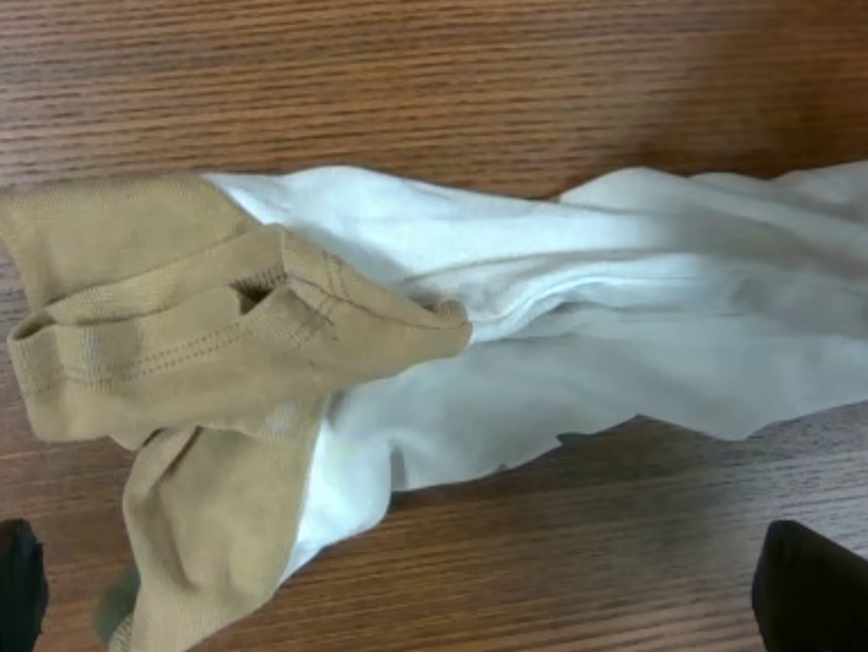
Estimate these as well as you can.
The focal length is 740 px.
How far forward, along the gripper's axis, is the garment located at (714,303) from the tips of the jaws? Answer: 4.7 inches more.
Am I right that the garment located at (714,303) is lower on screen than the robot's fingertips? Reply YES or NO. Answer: NO.
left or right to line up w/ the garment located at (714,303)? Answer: Going by the photo, right.
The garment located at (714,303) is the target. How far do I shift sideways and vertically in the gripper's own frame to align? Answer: The gripper should go 3.5 inches right and 0.9 inches down.
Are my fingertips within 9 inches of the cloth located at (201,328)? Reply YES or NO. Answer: YES
